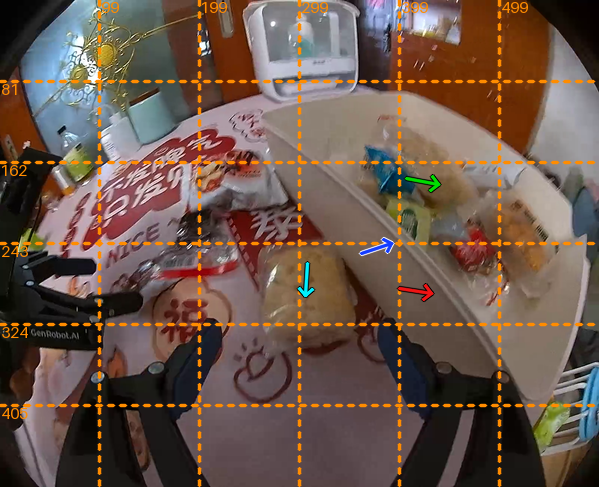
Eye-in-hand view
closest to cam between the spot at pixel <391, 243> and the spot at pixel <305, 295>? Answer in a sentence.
The spot at pixel <391, 243> is closer.
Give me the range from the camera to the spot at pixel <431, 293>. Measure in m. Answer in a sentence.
The spot at pixel <431, 293> sits about 0.091 metres away.
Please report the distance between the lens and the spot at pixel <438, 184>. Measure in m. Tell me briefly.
Estimated at 0.158 metres.
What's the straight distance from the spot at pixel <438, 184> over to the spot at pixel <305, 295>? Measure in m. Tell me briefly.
Roughly 0.140 metres.
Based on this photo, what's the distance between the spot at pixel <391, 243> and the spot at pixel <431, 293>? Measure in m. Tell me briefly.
Roughly 0.031 metres.
